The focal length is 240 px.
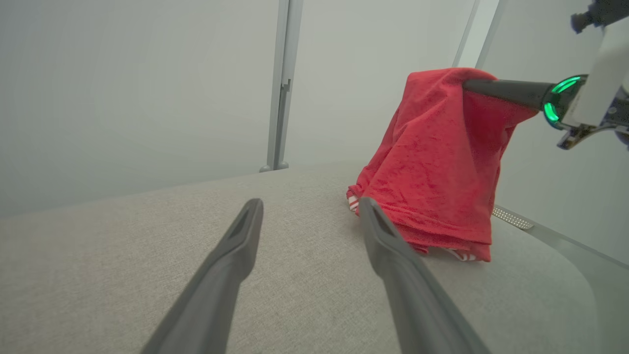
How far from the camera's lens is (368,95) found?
0.900 meters

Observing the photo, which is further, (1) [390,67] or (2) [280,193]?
(1) [390,67]

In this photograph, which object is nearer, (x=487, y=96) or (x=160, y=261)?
(x=160, y=261)

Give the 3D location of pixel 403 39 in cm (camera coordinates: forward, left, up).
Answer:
(88.0, -33.3, 56.1)

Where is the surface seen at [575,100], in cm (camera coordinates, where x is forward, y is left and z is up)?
(18.1, -21.0, 7.2)

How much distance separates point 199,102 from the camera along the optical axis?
0.546 meters

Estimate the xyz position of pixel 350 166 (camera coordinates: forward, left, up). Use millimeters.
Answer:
(520, -77, 48)

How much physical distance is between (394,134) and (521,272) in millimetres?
241

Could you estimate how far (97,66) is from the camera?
16.01 inches

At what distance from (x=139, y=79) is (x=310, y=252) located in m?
0.485

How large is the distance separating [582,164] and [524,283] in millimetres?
973

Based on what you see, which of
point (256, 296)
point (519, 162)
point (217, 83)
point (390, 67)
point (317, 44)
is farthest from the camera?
point (519, 162)

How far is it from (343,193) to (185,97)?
1.362 ft

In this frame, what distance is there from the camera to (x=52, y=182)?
429 mm

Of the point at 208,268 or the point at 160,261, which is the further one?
the point at 160,261

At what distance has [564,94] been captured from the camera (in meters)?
0.190

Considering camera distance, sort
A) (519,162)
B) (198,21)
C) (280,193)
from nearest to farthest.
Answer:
(280,193)
(198,21)
(519,162)

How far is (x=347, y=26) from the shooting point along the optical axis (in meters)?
0.723

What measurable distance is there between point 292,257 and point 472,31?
1337 mm

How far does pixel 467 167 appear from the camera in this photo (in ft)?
0.896

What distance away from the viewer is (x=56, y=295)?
0.165m

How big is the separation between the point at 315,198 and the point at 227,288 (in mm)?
290

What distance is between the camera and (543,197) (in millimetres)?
968
